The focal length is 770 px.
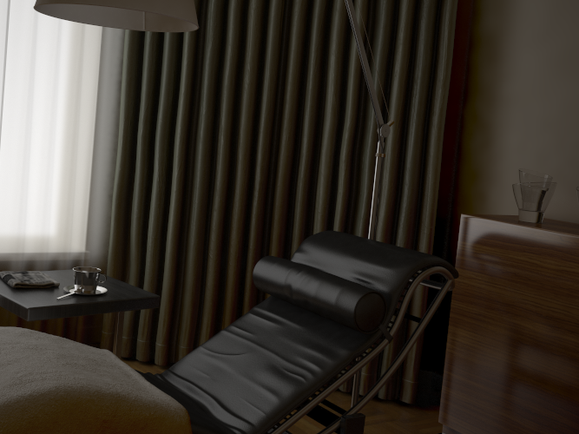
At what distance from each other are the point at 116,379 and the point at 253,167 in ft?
5.63

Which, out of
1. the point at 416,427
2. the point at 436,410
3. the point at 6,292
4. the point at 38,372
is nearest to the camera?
the point at 38,372

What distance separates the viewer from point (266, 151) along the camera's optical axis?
3474mm

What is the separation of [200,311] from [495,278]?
1.43 m

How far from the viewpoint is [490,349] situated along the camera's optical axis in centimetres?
280

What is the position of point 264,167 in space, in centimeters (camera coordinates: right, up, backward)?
(-11, 23, -348)

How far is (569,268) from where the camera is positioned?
100 inches

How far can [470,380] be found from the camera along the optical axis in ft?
9.45

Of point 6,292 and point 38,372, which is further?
point 6,292

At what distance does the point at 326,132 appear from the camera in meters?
3.44

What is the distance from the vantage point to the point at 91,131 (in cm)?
360

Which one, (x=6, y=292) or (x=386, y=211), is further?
(x=386, y=211)

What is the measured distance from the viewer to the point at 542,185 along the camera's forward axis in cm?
277

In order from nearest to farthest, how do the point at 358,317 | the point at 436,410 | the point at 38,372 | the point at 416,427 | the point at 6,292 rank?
the point at 38,372 → the point at 358,317 → the point at 6,292 → the point at 416,427 → the point at 436,410

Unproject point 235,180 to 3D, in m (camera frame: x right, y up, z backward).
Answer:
(-0.25, 0.17, -3.51)

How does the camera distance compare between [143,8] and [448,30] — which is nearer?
[143,8]

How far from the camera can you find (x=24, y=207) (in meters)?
3.43

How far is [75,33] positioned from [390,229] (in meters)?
1.69

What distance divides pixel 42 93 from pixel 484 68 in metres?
1.99

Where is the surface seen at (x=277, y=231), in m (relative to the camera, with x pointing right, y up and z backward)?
(-0.06, -0.06, -3.52)

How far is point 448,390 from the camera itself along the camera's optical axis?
297 centimetres

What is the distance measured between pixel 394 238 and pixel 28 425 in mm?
2063

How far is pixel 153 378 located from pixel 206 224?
1.23m
